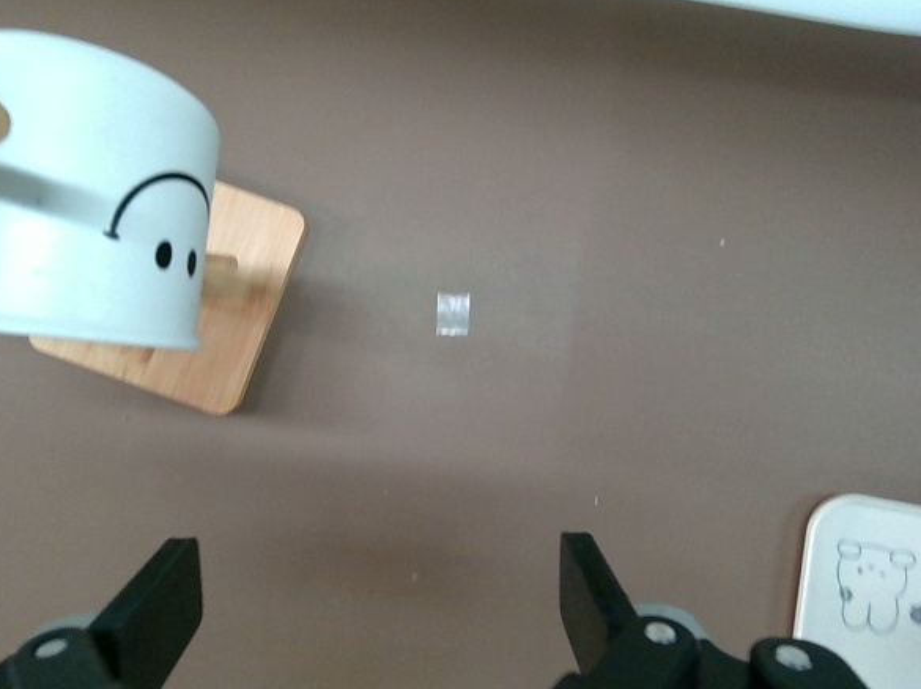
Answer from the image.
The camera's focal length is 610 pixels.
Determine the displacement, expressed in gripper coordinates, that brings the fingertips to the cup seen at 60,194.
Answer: Left: 91 mm, up: 96 mm, forward: 14 mm.
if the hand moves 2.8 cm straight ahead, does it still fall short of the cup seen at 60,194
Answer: No.
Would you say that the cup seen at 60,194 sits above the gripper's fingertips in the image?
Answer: Yes.
